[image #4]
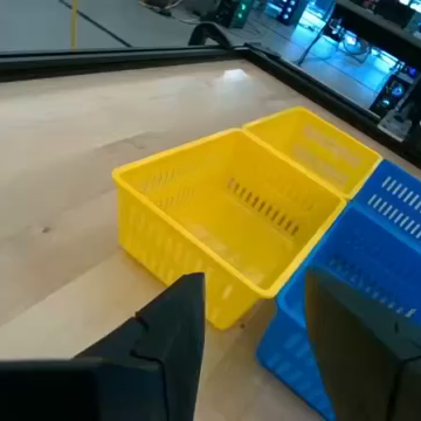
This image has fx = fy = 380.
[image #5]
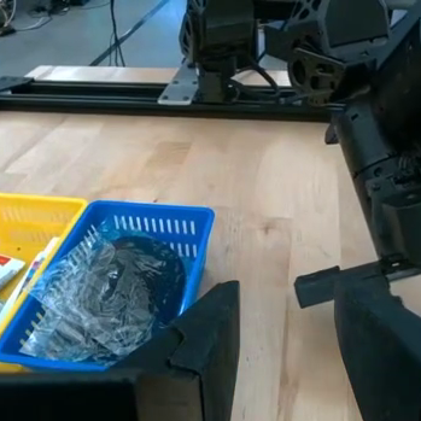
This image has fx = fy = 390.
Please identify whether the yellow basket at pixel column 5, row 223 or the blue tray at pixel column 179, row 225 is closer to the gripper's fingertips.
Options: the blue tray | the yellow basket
the blue tray
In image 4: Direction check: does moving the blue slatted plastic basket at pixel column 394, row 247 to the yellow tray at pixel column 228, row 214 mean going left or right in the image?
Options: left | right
left
